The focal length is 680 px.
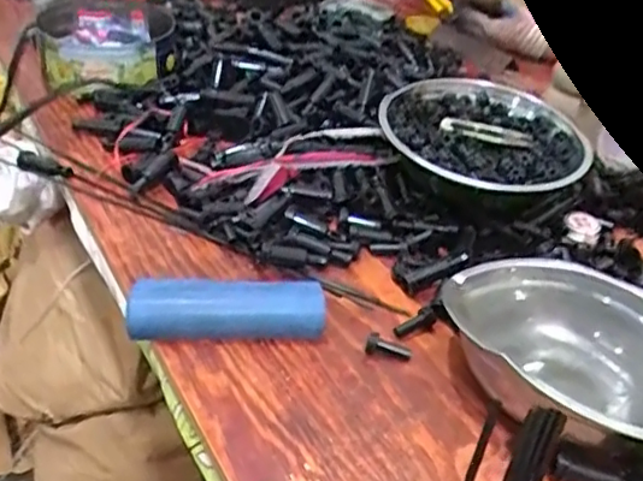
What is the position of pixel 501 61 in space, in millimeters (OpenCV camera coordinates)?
(303, -301, 1138)

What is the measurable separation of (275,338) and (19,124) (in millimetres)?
511

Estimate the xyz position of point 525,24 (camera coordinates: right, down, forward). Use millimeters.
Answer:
(356, -377, 1180)

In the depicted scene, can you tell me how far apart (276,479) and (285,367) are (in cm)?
10.9

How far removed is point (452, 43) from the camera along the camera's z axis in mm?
1206

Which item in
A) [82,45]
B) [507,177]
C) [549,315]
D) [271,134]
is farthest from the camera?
[82,45]

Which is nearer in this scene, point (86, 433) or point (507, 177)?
point (507, 177)

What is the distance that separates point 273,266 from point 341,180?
6.02 inches

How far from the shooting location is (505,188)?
2.250 feet

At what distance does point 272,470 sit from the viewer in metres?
0.47

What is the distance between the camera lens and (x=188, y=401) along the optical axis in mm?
523

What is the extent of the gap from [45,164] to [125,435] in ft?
1.32

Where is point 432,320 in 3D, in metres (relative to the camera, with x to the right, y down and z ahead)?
(0.100, 0.072, 0.604)

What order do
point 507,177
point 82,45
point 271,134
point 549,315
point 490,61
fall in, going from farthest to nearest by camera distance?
point 490,61 > point 82,45 > point 271,134 > point 507,177 > point 549,315

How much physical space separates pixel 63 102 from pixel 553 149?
60.8cm

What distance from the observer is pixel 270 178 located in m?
0.71

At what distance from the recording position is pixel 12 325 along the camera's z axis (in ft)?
3.39

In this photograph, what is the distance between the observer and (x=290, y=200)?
0.71 meters

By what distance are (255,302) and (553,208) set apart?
342 mm

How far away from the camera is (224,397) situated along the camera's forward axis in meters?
0.52

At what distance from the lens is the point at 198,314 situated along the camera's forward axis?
0.57m

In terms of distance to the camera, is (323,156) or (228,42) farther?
(228,42)

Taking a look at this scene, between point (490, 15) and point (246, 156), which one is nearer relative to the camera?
point (246, 156)
